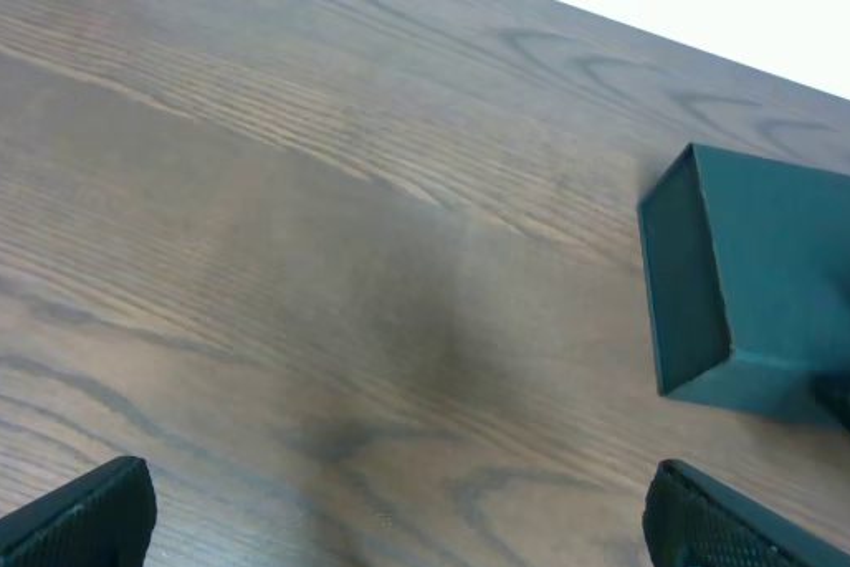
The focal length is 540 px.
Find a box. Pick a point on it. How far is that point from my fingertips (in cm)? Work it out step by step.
Where the fingertips would meet: at (392, 488), depth ≈ 9.5 cm
Box: at (783, 242), depth ≈ 36.7 cm
Ahead = object depth - fingertip depth = 36.7 - 9.5 = 27.2 cm
Right of the fingertips ≈ 26.7 cm
Down from the fingertips ≈ -7.2 cm
Distance = √(ahead² + right² + down²) = √(27.2² + 26.7² + (-7.2)²) = 38.8 cm
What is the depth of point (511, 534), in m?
0.333
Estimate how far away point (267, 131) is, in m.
0.457
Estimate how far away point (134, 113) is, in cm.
44.6
